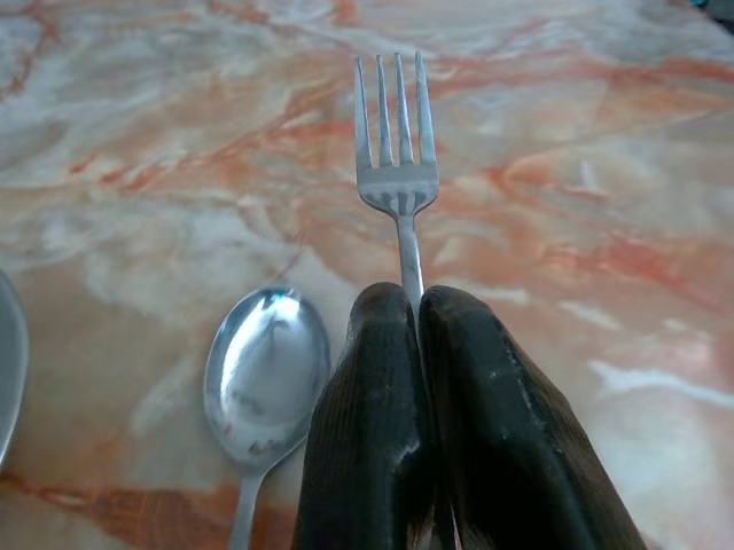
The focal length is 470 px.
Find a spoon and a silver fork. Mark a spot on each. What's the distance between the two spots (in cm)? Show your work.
Spoon: at (268, 367), depth ≈ 15.7 cm
Silver fork: at (401, 189), depth ≈ 13.7 cm
Difference in the image plane ≈ 7.1 cm
Depth difference = 15.7 - 13.7 = 2.0 cm
Straight-line distance = √(difference in the image plane² + depth difference²) = √(7.1² + 2.0²) = 7.4 cm
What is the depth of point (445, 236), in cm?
22.0
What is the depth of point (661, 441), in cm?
14.8
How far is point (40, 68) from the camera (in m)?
0.362
